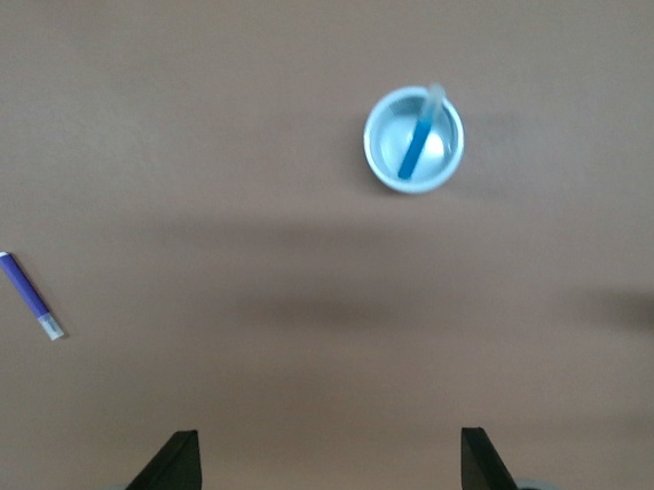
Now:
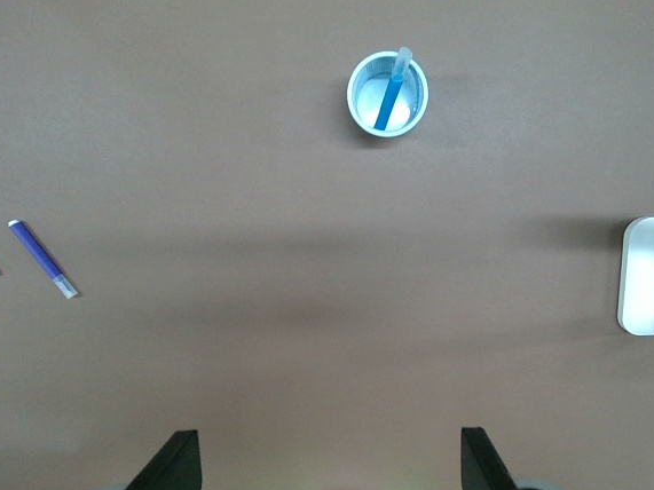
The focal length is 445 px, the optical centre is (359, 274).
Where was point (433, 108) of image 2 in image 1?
[471, 153]
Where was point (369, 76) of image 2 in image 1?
[394, 112]
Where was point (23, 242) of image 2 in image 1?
[10, 276]
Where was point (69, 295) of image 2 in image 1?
[54, 337]
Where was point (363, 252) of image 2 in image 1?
[378, 315]
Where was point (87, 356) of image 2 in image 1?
[71, 402]
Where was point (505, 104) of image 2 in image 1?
[560, 152]
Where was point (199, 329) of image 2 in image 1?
[190, 384]
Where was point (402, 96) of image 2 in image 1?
[433, 139]
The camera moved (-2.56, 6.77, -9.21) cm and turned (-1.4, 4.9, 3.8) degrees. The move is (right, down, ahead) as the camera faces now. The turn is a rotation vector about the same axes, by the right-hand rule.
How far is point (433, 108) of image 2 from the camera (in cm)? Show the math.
Match in image 1: (471, 153)
Lens distortion: small
Corrected for the turn = (471, 153) rotated by (1.4, -4.9, -3.8) degrees = (423, 138)
Shift in y = 138 - 108 = 30 px
Pixels from centre = 138 - 274 = -136 px
Depth = (focal length * move down - pixels from centre * move ahead) / shift = (445 * 6.77 - (-136) * (-9.21)) / 30 = (3012.65 - 1252.56) / 30 = 1760.09 / 30 = 58.7 cm
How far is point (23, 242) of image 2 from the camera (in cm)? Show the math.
Match in image 1: (10, 276)
Lens distortion: small
Corrected for the turn = (10, 276) rotated by (1.4, -4.9, -3.8) degrees = (-55, 291)
Shift in x = -55 - 23 = -78 px
Pixels from centre = -55 - 359 = -414 px
Depth = (focal length * move right - pixels from centre * move ahead) / shift = (445 * (-2.56) - (-414) * (-9.21)) / (-78) = (-1139.2 - 3812.94) / (-78) = -4952.14 / (-78) = 63.5 cm
